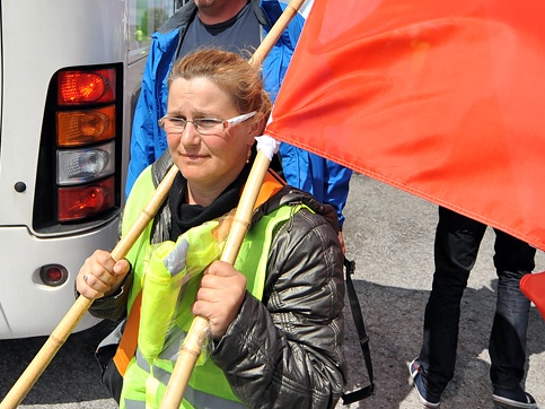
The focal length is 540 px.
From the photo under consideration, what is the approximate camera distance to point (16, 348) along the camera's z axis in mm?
3135

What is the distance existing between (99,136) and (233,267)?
1.37 meters

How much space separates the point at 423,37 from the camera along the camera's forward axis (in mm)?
1390

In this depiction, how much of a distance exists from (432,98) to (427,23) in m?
0.21

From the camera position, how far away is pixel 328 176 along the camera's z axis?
7.89 feet

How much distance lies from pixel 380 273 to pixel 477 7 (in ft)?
11.0

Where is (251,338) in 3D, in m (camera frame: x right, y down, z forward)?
(-0.04, 0.28, 1.16)

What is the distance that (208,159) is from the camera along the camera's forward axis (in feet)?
4.50

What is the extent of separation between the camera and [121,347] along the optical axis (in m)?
1.59

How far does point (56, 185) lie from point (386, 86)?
4.91 feet

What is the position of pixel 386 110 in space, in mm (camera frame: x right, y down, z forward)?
(294, -244, 1381)

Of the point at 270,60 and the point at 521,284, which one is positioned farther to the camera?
the point at 270,60

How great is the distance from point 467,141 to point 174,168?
78 centimetres

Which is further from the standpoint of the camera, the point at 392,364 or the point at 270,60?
the point at 392,364

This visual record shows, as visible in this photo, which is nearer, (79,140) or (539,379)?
(79,140)

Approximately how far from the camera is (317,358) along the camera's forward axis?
50.2 inches

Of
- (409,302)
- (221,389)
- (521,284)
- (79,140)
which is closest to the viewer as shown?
(221,389)

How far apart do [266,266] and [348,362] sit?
2140 millimetres

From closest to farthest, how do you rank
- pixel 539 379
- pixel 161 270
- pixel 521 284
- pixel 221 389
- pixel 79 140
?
1. pixel 161 270
2. pixel 221 389
3. pixel 521 284
4. pixel 79 140
5. pixel 539 379

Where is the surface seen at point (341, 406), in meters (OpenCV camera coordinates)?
(0.36, 1.04, 2.88)

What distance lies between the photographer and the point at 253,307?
1172mm

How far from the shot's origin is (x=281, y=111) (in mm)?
1370

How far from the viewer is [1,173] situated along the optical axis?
220 cm
